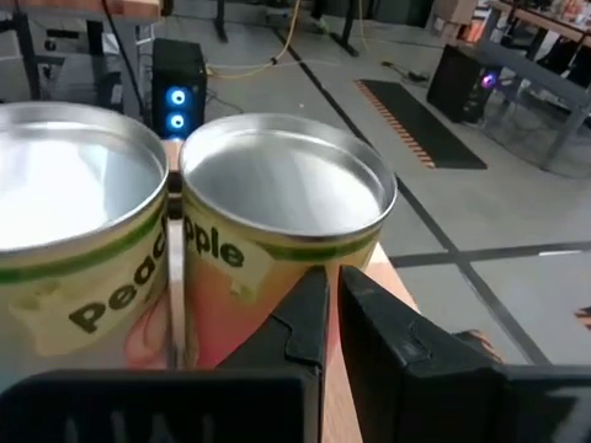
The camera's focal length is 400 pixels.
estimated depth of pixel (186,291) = 14.2 cm
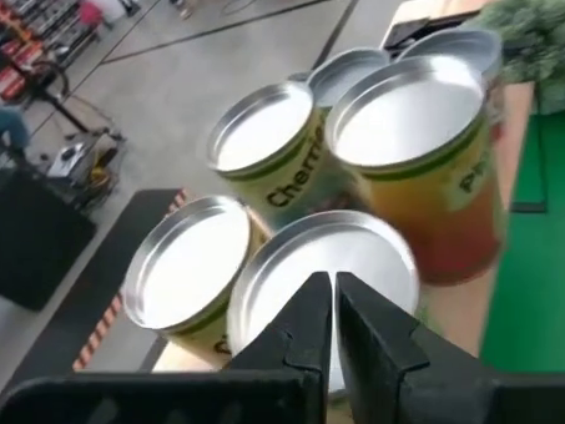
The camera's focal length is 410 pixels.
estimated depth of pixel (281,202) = 21.3 cm
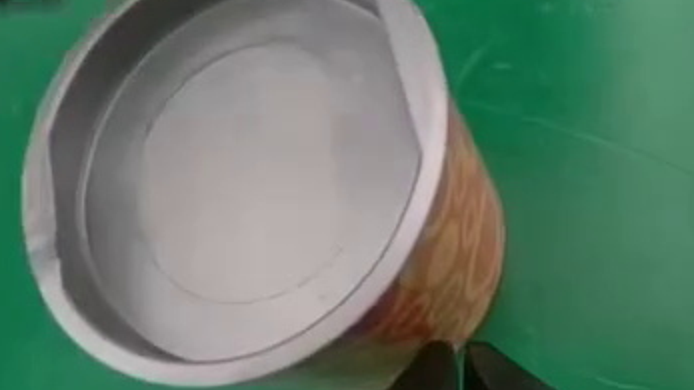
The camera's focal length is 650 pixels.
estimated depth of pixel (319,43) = 9.7 cm
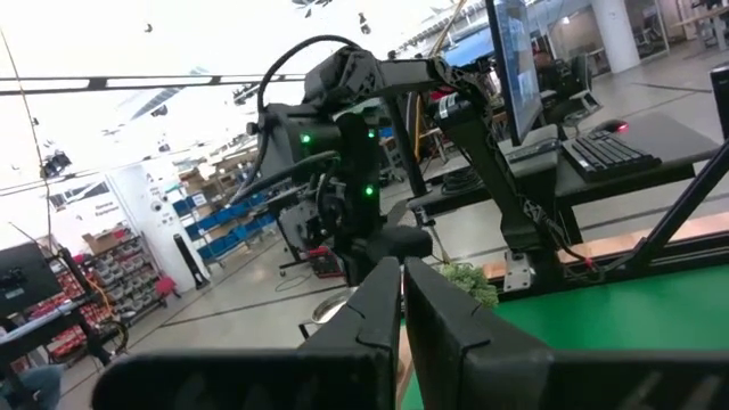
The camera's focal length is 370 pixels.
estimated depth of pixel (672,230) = 59.6 cm
